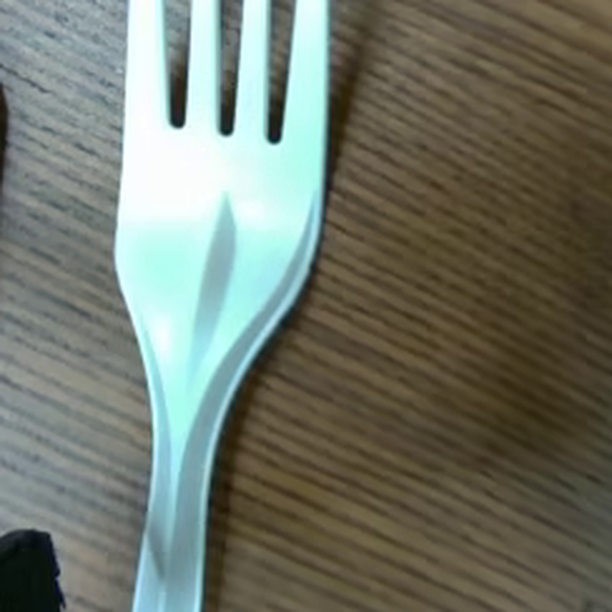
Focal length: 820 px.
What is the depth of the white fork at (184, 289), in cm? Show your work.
Actual size ≈ 2.4 cm
Edge pixels: (121, 286), (296, 295)
Size in the image = √((296 - 121)² + (295 - 286)²) = 175 px
Distance = focal length × actual size / size in the image = 820 × 2.4 / 175 = 11.2 cm
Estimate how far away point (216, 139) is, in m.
0.110
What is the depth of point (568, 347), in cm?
12.2
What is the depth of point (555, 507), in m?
0.126
